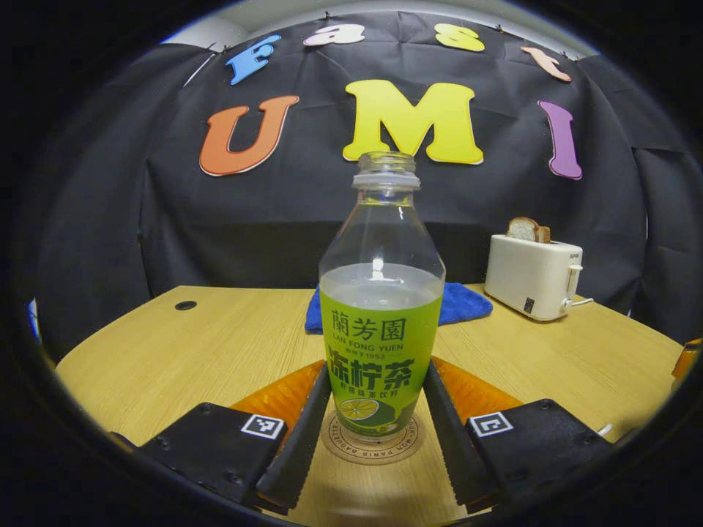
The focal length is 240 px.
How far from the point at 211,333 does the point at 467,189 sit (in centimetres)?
61.1

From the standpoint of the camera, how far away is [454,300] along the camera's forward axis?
39.3 centimetres

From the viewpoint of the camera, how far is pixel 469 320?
1.151ft

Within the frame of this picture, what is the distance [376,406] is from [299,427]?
0.05 meters

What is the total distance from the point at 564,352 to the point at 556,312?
105 millimetres

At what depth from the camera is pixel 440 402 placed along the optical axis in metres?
0.09

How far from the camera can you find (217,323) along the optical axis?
35.5 cm

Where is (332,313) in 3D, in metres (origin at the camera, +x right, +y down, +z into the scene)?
(-0.008, 0.024, 0.097)

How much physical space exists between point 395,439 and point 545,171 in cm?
72.5

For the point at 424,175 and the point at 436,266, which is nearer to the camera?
the point at 436,266

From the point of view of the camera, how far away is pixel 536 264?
1.007ft

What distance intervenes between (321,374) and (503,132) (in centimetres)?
68.3

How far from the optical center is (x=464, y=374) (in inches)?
4.06

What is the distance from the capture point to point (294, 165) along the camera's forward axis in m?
0.50

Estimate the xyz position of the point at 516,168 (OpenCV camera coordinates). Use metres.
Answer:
(0.409, -0.280, 0.438)

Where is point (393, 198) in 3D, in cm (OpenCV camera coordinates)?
(1.7, -3.1, 9.4)

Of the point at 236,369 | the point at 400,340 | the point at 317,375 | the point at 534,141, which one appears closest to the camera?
the point at 400,340

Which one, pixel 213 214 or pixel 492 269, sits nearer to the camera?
pixel 492 269

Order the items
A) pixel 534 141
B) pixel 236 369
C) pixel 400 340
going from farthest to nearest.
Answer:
pixel 534 141, pixel 236 369, pixel 400 340

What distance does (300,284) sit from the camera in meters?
0.56

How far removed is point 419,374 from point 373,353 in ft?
0.12

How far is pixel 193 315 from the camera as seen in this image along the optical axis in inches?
14.70

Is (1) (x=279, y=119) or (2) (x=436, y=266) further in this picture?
(1) (x=279, y=119)
